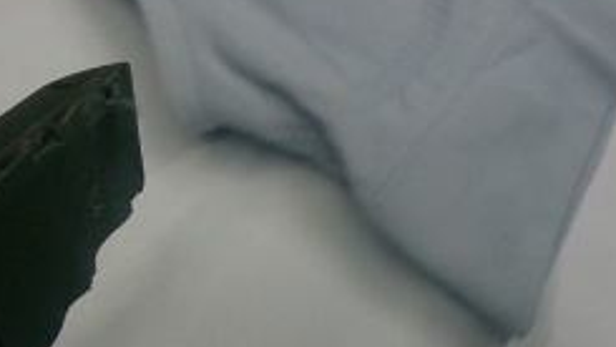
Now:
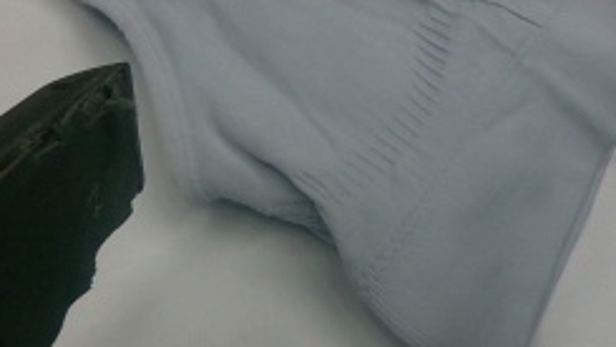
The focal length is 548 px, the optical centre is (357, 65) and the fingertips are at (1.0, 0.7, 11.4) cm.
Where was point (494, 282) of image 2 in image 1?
[509, 208]
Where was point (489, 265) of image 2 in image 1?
[503, 190]
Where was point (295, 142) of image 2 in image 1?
[300, 66]
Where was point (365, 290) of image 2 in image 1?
[376, 209]
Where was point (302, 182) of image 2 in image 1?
[308, 103]
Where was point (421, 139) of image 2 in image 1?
[429, 69]
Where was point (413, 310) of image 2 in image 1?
[426, 230]
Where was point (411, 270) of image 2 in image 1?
[423, 190]
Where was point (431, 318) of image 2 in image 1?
[444, 239]
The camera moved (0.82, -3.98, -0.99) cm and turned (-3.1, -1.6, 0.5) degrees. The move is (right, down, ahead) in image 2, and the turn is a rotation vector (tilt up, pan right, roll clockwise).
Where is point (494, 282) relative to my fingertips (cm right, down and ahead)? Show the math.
Match in image 1: (509, 208)
Lens distortion: small
Corrected for the turn = (509, 208) rotated by (3.1, 1.6, -0.5) degrees = (525, 176)
Disparity in y = 176 - 282 = -106 px
Pixels from centre = 176 - 65 = 111 px
Depth = (focal length * move down - pixels from centre * move ahead) / disparity = (548 * (-3.98) - 111 * (-0.99)) / (-106) = (-2181.04 - (-109.89)) / (-106) = -2071.15 / (-106) = 19.5 cm
Right of the camera = (x - centre x) * depth / focal length = (494 - 357) * 19.5 / 548 = 4.9 cm
Down from the camera = (y - centre y) * depth / focal length = (282 - 65) * 19.5 / 548 = 7.7 cm
Offset = (right, down, depth) - fingertips = (4.9, 7.7, 19.5) - (1.0, 0.7, 11.4) = (3.9, 7.0, 8.1) cm
Between the fingers? no
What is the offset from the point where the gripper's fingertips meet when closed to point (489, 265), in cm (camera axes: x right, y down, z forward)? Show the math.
Match in image 1: (503, 190)
Lens distortion: small
Corrected for the turn = (503, 190) rotated by (3.1, 1.6, -0.5) degrees = (519, 159)
Disparity in y = 159 - 265 = -106 px
Pixels from centre = 159 - 65 = 94 px
Depth = (focal length * move down - pixels from centre * move ahead) / disparity = (548 * (-3.98) - 94 * (-0.99)) / (-106) = (-2181.04 - (-93.06)) / (-106) = -2087.98 / (-106) = 19.7 cm
Right of the camera = (x - centre x) * depth / focal length = (489 - 357) * 19.7 / 548 = 4.7 cm
Down from the camera = (y - centre y) * depth / focal length = (265 - 65) * 19.7 / 548 = 7.2 cm
Offset = (right, down, depth) - fingertips = (4.7, 7.2, 19.7) - (1.0, 0.7, 11.4) = (3.7, 6.5, 8.3) cm
Between the fingers? no
